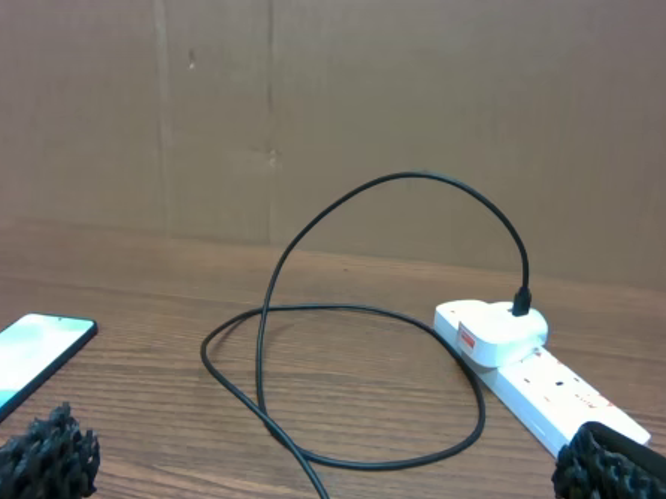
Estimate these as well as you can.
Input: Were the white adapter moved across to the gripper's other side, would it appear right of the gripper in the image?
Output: No
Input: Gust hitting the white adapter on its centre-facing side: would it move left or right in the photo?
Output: Right
